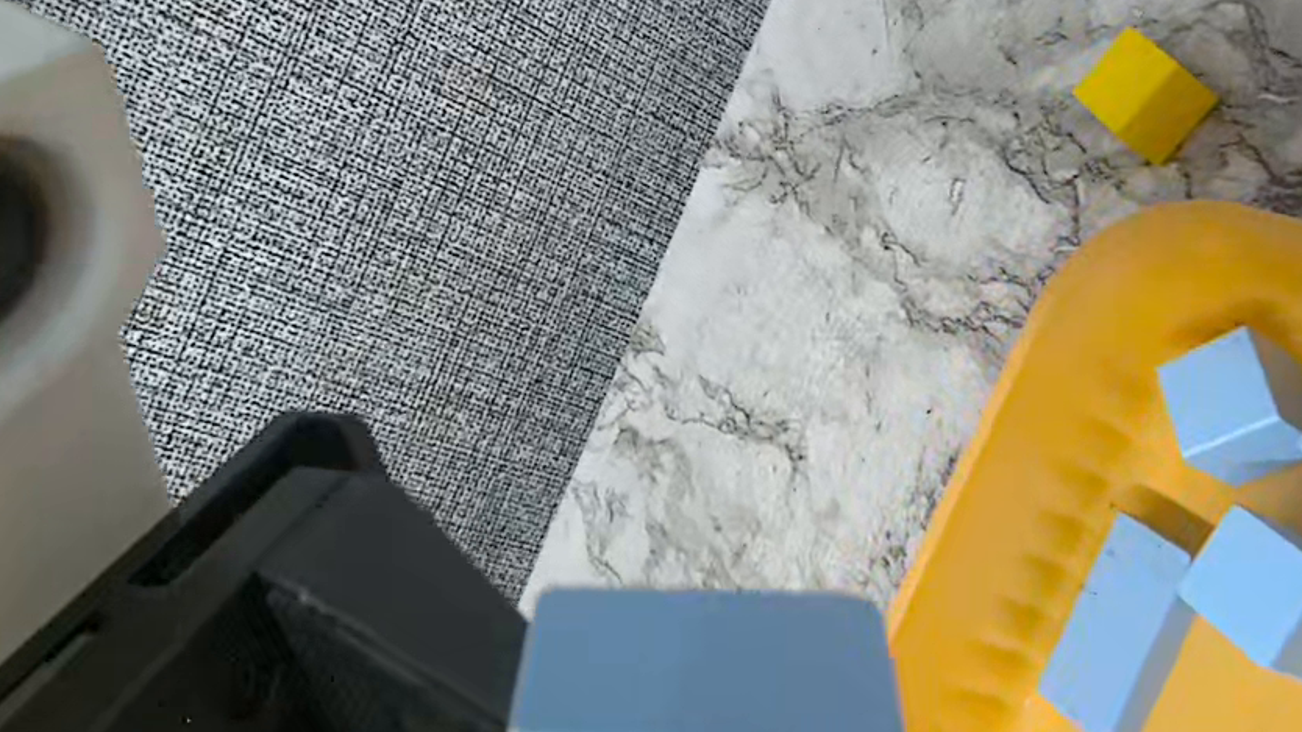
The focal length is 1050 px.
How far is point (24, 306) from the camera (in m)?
0.085
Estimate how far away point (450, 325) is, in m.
0.677
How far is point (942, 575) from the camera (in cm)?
33.7
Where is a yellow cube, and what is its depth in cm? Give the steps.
Position in the image: (1132, 91)
Edge pixels: (1101, 61), (1189, 133)
Apparent span = sqrt((1189 - 1101)**2 + (133 - 61)**2) = 114 px
Actual span ~ 4.2 cm
Distance from the camera = focal length * actual span / apparent span = 1050 * 4.2 / 114 = 38.7 cm
